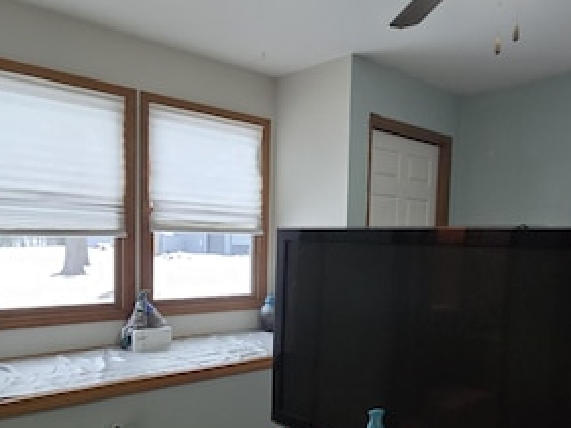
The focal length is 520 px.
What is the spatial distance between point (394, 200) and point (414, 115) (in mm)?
656

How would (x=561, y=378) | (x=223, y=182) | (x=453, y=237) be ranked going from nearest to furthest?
1. (x=561, y=378)
2. (x=453, y=237)
3. (x=223, y=182)

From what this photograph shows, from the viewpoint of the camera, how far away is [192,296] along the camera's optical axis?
11.8ft

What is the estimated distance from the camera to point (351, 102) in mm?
3515

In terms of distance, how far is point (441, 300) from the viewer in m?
1.38

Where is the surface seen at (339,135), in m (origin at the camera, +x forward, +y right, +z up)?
(3.55, 0.36, 0.49)

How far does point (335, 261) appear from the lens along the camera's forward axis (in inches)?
65.1

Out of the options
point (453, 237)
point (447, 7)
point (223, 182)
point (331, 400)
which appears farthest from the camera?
point (223, 182)

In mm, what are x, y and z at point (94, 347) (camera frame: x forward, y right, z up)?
(3129, -1179, -847)

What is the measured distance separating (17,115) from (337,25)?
5.97ft

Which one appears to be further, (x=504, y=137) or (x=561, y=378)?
(x=504, y=137)

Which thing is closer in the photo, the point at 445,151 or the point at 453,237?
the point at 453,237

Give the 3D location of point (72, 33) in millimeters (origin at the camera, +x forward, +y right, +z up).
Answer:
(3122, -1194, 976)

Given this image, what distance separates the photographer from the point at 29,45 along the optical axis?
2.97 m

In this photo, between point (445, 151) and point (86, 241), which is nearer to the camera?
point (86, 241)

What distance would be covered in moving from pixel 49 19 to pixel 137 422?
2.23 m

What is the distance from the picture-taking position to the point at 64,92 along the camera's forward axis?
10.1ft

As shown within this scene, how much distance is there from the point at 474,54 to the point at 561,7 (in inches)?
28.8

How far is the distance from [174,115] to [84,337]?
5.03 ft

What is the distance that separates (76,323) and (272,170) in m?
1.78

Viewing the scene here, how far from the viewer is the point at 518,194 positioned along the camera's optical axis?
13.1 feet

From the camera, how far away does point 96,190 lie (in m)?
3.17

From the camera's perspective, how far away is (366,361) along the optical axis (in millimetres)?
1546
